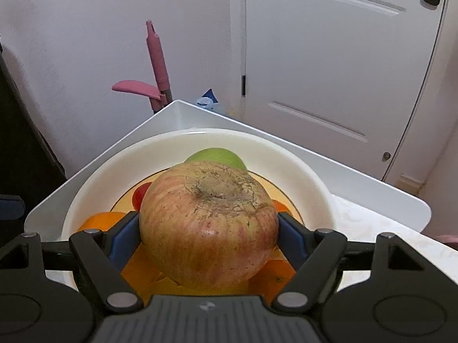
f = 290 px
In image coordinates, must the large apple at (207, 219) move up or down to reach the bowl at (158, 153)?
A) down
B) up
B)
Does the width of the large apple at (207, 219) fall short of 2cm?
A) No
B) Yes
A)
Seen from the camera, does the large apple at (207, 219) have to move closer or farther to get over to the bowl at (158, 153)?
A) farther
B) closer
A)
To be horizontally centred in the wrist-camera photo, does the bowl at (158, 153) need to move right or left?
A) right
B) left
A)
